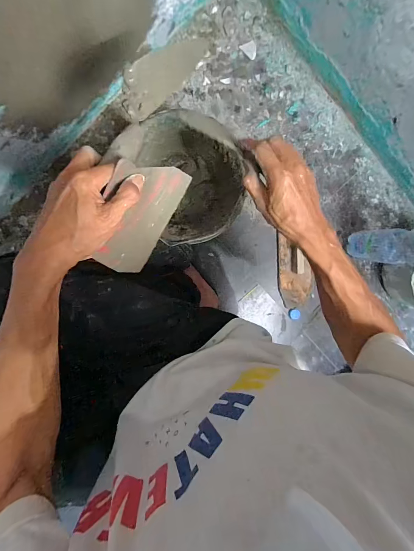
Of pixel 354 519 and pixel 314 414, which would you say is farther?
pixel 314 414

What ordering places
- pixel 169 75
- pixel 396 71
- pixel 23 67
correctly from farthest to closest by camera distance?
pixel 396 71, pixel 23 67, pixel 169 75

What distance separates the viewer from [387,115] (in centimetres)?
69.9

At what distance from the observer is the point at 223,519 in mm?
204

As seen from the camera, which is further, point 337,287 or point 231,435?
point 337,287

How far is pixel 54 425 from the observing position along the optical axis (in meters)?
0.332

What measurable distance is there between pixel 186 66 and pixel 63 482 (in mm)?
577

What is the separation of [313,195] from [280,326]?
1.807 feet

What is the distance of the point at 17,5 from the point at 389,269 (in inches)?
37.49

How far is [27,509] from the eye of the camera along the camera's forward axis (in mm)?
265

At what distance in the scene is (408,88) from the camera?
0.615m

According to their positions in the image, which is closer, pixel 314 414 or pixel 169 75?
pixel 314 414

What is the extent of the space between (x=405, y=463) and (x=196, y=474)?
0.167 m

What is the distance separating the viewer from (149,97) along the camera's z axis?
15.15 inches

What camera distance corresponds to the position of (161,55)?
34.9 cm

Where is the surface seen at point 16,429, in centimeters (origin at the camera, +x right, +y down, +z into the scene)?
(-19.4, 15.8, 29.0)

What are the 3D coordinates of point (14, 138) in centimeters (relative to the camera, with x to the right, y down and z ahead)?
(-37.9, -27.0, 55.7)

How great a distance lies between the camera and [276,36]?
0.748m

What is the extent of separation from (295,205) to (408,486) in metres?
0.298

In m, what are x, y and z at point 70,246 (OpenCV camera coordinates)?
(-0.144, -0.030, 0.301)

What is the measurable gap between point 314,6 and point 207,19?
0.262 meters

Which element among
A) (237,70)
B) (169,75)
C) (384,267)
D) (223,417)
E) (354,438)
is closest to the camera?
(354,438)

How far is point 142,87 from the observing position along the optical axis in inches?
14.20
